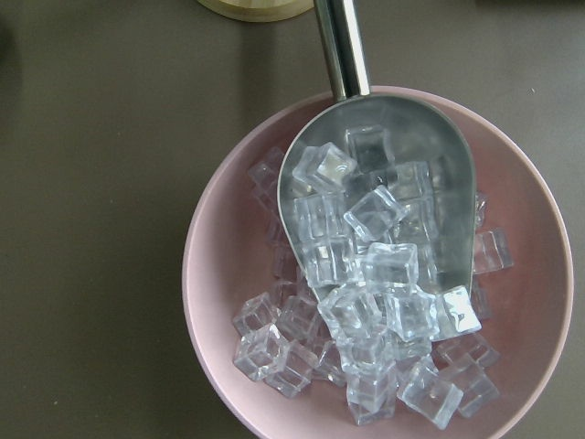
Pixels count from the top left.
Operator: Does the point at [469, 250] or the point at [258, 319] sit farther from the camera?
Robot: The point at [258, 319] is deeper.
Operator: Is the point at [122, 358] less than 20 centimeters from the camera?
Robot: No
Operator: Estimate how far from the lens the point at [21, 131] is.
Robot: Estimated at 32 centimeters.
Operator: How much is the distance from the point at [122, 358] to the point at [21, 131]?
Robot: The distance is about 19 centimeters.
Operator: The point at [347, 198] from the point at [258, 319], distance?
Robot: Somewhere around 10 centimeters.
Operator: How far does the camera sit from the point at [313, 311]?
Robot: It's about 26 centimeters away.
Operator: Would you say the point at [90, 161] sits under 10 centimeters away from the camera?
Robot: No
Operator: distance camera the point at [347, 198]
Robot: Estimated at 22 centimeters.
